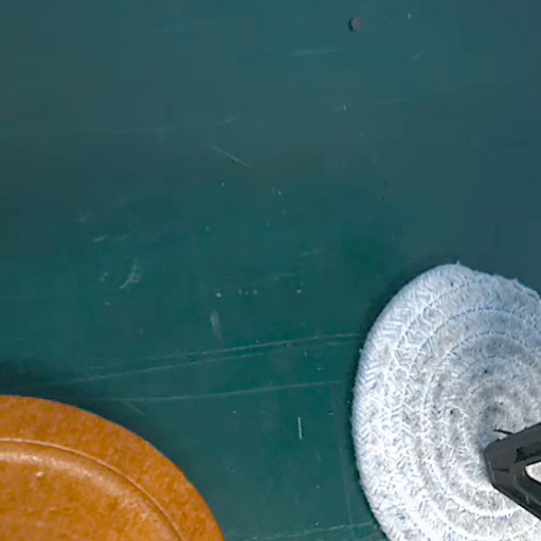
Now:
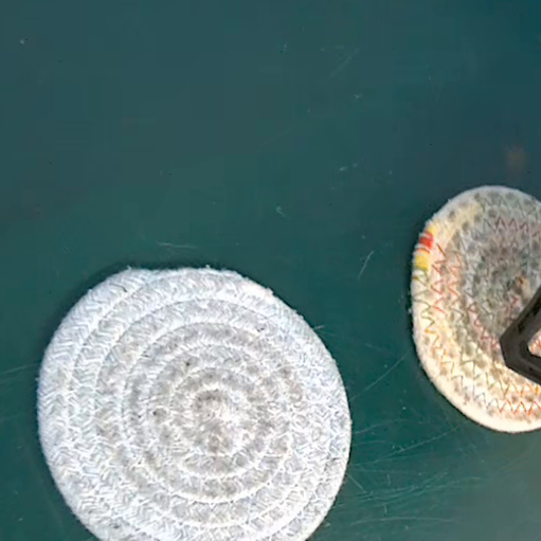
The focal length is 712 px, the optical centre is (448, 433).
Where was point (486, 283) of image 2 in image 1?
out of view
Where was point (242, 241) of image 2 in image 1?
out of view
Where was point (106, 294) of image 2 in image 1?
[435, 283]
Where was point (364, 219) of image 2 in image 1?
out of view
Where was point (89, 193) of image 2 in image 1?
[434, 178]
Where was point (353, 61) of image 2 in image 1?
out of view
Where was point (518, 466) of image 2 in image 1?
out of view
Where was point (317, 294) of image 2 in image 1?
out of view
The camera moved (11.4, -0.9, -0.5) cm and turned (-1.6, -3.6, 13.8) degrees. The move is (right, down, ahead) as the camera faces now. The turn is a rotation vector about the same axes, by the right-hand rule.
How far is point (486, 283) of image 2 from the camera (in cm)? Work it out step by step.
Same point in image 1: out of view, so can't triangulate
Depth ≈ 32.1 cm
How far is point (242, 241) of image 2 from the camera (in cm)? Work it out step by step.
Same point in image 1: out of view, so can't triangulate
Depth ≈ 27.0 cm
